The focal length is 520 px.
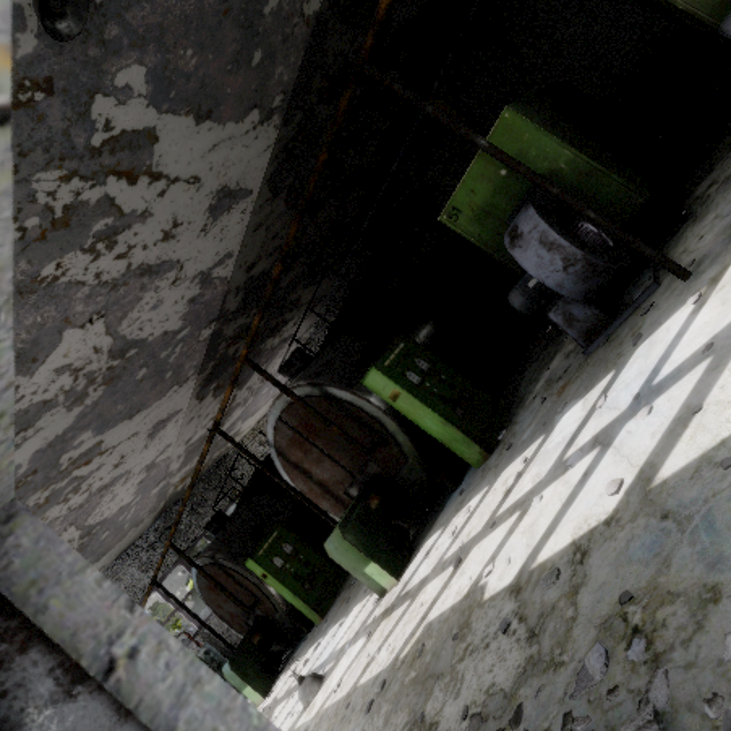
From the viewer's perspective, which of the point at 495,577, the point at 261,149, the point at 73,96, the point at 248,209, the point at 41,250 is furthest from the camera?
the point at 248,209

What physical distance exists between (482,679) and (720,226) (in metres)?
5.28

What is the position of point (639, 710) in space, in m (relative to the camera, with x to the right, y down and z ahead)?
(1.31, 1.64, 2.64)

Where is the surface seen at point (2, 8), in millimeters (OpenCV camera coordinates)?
(-251, -247, 339)

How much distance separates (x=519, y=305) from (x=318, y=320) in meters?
17.2

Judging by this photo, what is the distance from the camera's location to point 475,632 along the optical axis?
491cm

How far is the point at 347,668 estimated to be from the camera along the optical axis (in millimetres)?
8315

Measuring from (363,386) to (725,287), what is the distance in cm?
594

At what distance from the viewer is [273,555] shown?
46.9 ft

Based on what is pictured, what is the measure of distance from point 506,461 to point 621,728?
5060 millimetres

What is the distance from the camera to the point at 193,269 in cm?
1105

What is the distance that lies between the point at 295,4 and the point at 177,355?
854cm

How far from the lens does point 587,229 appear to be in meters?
7.33

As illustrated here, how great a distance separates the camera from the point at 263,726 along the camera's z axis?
0.76m

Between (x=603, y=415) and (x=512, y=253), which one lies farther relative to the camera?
(x=512, y=253)

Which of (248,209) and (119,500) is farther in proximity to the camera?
(119,500)

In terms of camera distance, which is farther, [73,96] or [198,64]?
[198,64]

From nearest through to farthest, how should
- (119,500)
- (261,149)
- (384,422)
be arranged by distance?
(384,422), (261,149), (119,500)

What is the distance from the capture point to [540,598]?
4.21m

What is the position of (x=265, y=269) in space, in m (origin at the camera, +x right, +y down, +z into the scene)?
(-2.87, -2.78, 14.60)

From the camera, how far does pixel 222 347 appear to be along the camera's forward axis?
51.9ft

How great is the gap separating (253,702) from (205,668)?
16250mm

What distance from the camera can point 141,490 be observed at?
18.1 meters
